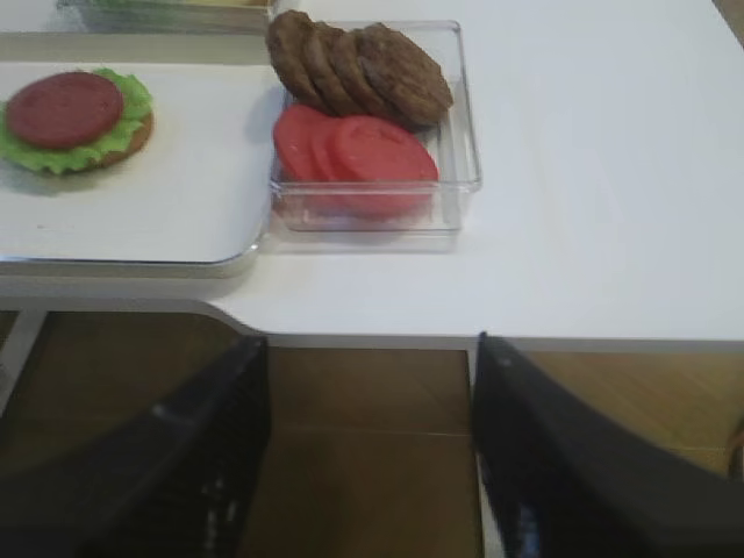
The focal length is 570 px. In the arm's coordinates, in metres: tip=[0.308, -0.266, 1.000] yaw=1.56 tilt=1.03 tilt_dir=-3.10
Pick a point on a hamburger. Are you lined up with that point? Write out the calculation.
Hamburger: at (71, 122)
Where the gripper would land if it went straight down: below the image
Error right in the image ≈ -0.231 m
Error up in the image ≈ 0.285 m
Image right, in the arm's axes = (cos(yaw), sin(yaw)) = (cos(1.56), sin(1.56)) = (0.011, 1.000)
Image up, in the arm's axes = (-sin(yaw), cos(yaw)) = (-1.000, 0.011)
Move = error right × image right + error up × image up = -0.231 × (0.011, 1.000) + 0.285 × (-1.000, 0.011) = (-0.288, -0.228) m
Target = tip + move = (0.308, -0.266) + (-0.288, -0.228) = (0.020, -0.494) m
Distance to move = √((-0.288)² + (-0.228)²) = 0.367 m
Lined up (within 0.02 m)? 0.367 ≥ 0.02, so no
